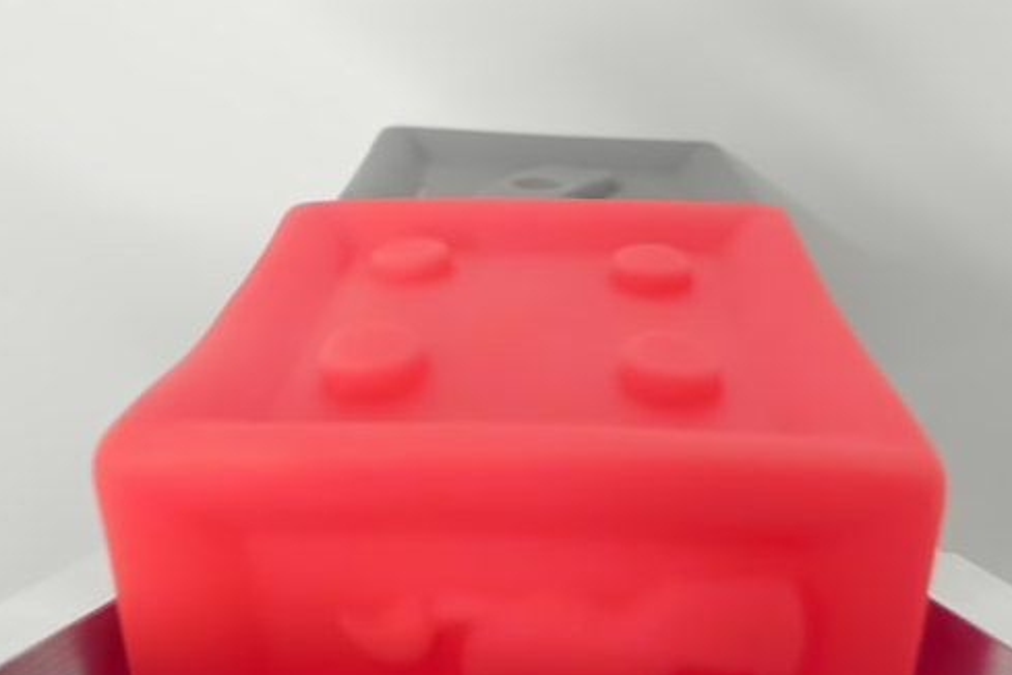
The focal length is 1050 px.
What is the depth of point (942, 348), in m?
0.18
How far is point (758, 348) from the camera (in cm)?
8.6
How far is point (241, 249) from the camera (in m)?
0.17
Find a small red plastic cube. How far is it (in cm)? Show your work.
Location: (485, 450)
Edge pixels: (100, 451), (932, 451)
Size in pixels = 932 - 100 = 832 px
Physical size ~ 5.7 cm
Distance from the camera = focal length * physical size / size in pixels = 1050 * 5.7 / 832 = 7.2 cm
